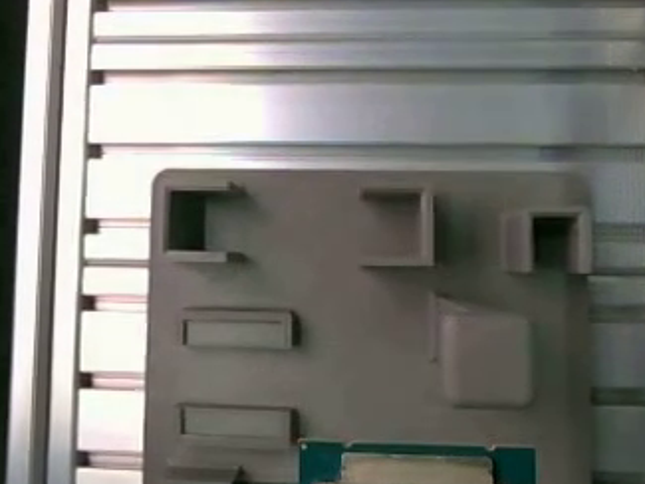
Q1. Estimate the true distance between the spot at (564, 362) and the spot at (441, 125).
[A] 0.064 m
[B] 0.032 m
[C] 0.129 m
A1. C

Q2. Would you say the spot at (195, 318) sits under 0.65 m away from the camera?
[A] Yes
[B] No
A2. A

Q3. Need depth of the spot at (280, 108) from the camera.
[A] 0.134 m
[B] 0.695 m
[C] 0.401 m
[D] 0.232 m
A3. C

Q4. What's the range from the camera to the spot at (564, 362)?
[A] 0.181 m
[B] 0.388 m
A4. B

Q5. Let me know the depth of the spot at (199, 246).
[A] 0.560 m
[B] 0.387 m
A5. B

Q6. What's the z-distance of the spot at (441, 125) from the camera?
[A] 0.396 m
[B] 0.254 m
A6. A

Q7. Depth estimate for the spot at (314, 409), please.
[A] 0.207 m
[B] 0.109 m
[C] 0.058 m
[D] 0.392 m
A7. D

